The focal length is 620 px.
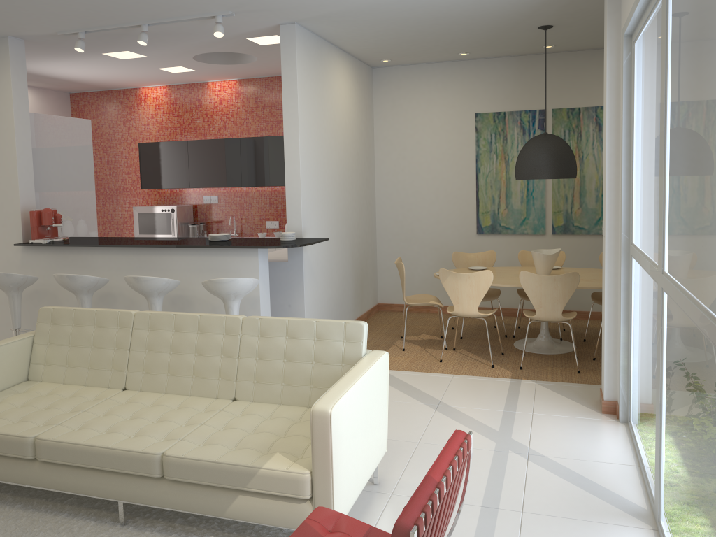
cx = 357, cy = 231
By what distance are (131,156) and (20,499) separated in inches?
258

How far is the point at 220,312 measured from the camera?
214 inches

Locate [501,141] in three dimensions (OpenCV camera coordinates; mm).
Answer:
(1759, -1106, 7579)

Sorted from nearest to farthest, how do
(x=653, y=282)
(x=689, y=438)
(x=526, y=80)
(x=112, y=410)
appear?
(x=689, y=438), (x=653, y=282), (x=112, y=410), (x=526, y=80)

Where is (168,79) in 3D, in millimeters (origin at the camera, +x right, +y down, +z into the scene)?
(-2611, -2106, 8545)

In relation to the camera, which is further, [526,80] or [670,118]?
[526,80]

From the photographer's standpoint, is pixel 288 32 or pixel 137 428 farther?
pixel 288 32

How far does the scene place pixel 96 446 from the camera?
123 inches

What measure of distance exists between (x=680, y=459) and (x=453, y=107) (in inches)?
228

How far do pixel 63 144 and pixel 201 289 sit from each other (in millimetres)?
2697

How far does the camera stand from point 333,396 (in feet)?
9.36

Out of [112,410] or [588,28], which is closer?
[112,410]

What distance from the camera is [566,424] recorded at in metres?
4.33

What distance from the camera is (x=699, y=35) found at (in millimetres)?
2199

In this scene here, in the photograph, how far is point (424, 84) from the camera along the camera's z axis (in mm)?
7832

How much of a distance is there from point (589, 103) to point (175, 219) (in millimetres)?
5560

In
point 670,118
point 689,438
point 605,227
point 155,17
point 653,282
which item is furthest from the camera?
point 155,17

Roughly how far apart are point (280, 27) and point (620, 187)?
10.9 feet

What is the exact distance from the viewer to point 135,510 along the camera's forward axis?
10.8 feet

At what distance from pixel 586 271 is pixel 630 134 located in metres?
2.64

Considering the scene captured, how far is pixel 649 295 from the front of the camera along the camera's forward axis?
3.40 metres

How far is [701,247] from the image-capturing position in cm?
216

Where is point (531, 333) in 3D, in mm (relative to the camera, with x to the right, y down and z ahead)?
(1926, 1130, 6861)
